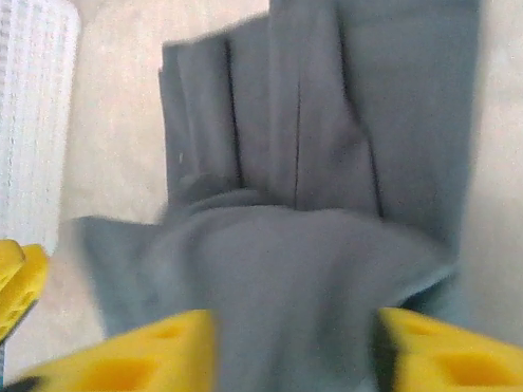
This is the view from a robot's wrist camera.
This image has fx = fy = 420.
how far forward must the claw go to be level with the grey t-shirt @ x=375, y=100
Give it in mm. 147 millimeters
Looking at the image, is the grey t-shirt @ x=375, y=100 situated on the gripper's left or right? right
